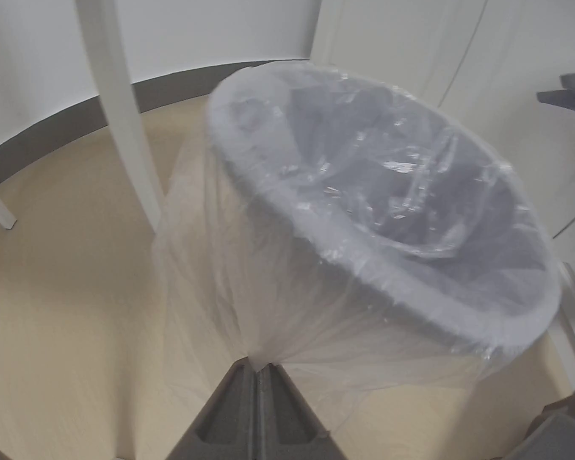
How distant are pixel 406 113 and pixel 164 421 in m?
0.40

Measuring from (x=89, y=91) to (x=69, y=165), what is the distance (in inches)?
8.30

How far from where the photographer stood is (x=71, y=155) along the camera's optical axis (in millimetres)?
377

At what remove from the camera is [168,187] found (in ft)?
1.18

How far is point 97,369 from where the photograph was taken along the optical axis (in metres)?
0.17

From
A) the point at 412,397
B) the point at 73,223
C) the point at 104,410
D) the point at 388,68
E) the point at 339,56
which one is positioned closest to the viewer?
the point at 104,410

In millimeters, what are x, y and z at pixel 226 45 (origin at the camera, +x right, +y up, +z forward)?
(-172, 599, 567)

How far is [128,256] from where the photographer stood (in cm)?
27.2

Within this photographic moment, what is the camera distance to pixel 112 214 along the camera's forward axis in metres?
0.31

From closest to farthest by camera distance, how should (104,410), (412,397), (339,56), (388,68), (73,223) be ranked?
(104,410), (412,397), (73,223), (388,68), (339,56)

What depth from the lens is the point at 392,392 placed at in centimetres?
23.9

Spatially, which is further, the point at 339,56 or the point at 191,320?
the point at 339,56

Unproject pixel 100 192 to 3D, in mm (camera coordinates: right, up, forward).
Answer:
(-356, 80, 329)

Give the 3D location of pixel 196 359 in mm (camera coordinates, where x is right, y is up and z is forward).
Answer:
(-104, -153, 217)

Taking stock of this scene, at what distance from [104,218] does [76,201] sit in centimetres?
9.8

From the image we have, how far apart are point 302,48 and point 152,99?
633 millimetres

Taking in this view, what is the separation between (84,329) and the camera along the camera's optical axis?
0.635 feet

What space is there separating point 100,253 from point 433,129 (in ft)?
1.46

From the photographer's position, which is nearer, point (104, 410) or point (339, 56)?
point (104, 410)

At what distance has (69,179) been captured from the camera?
33.1cm

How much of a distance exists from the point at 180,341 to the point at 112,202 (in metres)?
0.29

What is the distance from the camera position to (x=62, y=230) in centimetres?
26.3

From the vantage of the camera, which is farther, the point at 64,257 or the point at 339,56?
the point at 339,56
